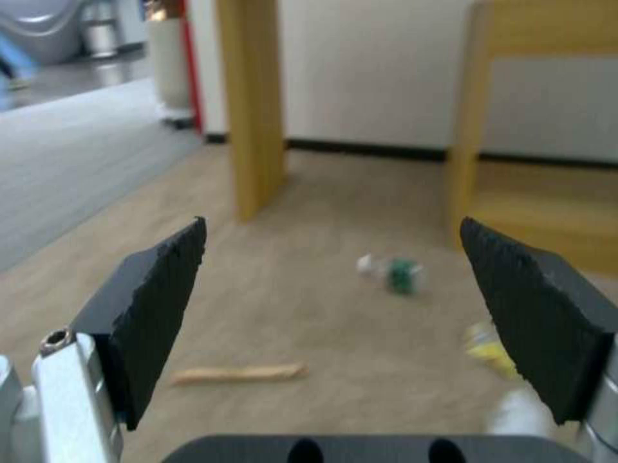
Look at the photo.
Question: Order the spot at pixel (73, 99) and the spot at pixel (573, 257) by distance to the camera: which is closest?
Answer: The nearer one is the spot at pixel (573, 257).

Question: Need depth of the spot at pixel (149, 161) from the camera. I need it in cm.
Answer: 153 cm or so.

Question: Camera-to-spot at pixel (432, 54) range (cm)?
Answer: Roughly 123 cm.

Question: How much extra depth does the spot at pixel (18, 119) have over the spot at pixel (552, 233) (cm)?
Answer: 161 cm, approximately.

